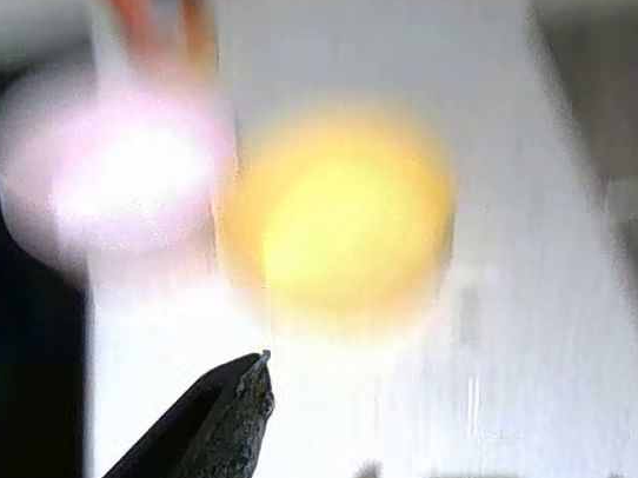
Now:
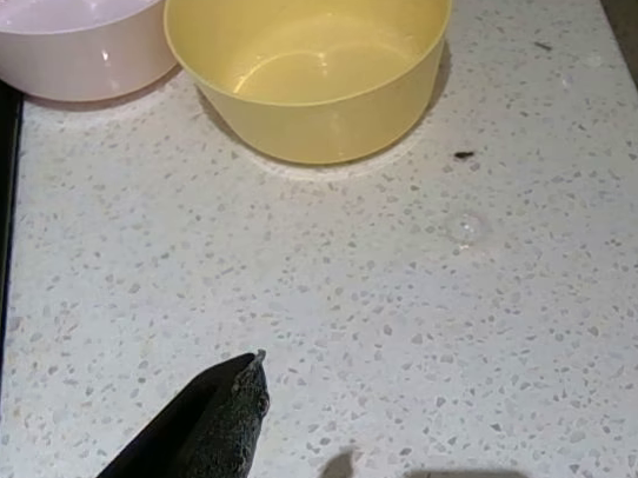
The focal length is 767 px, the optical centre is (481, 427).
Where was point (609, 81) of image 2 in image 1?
[592, 222]
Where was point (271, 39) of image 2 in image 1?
[296, 188]
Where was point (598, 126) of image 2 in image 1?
[583, 265]
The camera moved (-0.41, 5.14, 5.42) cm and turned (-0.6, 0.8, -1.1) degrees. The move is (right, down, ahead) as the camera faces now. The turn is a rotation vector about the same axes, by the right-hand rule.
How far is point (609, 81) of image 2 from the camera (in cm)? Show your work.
In image 1: (592, 222)
Lens distortion: small
Without the rotation = (592, 222) rotated by (0.6, -0.8, 1.1) degrees = (585, 216)
Shift in y = 216 - 81 = 135 px
Pixels from centre = 216 - 427 = -211 px
Depth = (focal length × move down - pixels from centre × move ahead) / shift = (767 × 5.14 - (-211) × 5.42) / 135 = (3942.38 - (-1143.62)) / 135 = 5086 / 135 = 37.7 cm
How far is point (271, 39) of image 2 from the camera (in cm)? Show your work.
In image 1: (296, 188)
Lens distortion: small
Without the rotation = (296, 188) rotated by (0.6, -0.8, 1.1) degrees = (289, 175)
Shift in y = 175 - 39 = 136 px
Pixels from centre = 175 - 427 = -252 px
Depth = (focal length × move down - pixels from centre × move ahead) / shift = (767 × 5.14 - (-252) × 5.42) / 136 = (3942.38 - (-1365.84)) / 136 = 5308.22 / 136 = 39.0 cm
